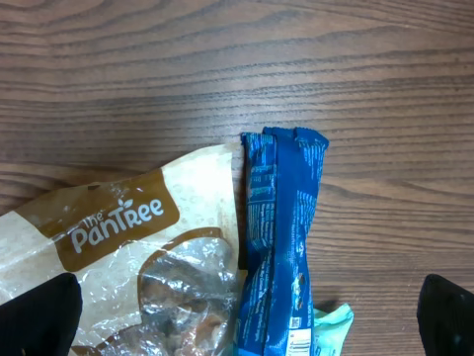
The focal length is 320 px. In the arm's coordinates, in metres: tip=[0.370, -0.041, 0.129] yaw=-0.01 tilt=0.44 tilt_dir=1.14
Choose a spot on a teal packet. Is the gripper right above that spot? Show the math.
Teal packet: pixel (333, 324)
Where the gripper would land: (210, 223)
Offset right in the picture ≈ 0.091 m
Offset up in the picture ≈ -0.080 m
Picture right, in the arm's axes = (cos(yaw), sin(yaw)) = (cos(-0.01), sin(-0.01)) = (1.000, -0.010)
Picture up, in the arm's axes = (-sin(yaw), cos(yaw)) = (0.010, 1.000)
Move = offset right * picture right + offset up * picture up = 0.091 * (1.000, -0.010) + (-0.080) * (0.010, 1.000) = (0.090, -0.081) m
New position = tip + move = (0.370, -0.041) + (0.090, -0.081) = (0.460, -0.122) m
Distance to move = sqrt(0.090^2 + (-0.081)^2) = 0.121 m
Lined up (within 0.02 m)? 0.121 >= 0.02, so no
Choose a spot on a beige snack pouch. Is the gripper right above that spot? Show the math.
Beige snack pouch: pixel (137, 232)
Where the gripper would land: (210, 223)
Offset right in the picture ≈ -0.043 m
Offset up in the picture ≈ -0.003 m
Picture right, in the arm's axes = (cos(yaw), sin(yaw)) = (cos(-0.01), sin(-0.01)) = (1.000, -0.010)
Picture up, in the arm's axes = (-sin(yaw), cos(yaw)) = (0.010, 1.000)
Move = offset right * picture right + offset up * picture up = -0.043 * (1.000, -0.010) + (-0.003) * (0.010, 1.000) = (-0.043, -0.003) m
New position = tip + move = (0.370, -0.041) + (-0.043, -0.003) = (0.327, -0.044) m
Distance to move = sqrt((-0.043)^2 + (-0.003)^2) = 0.043 m
Lined up (within 0.02 m)? 0.043 >= 0.02, so no
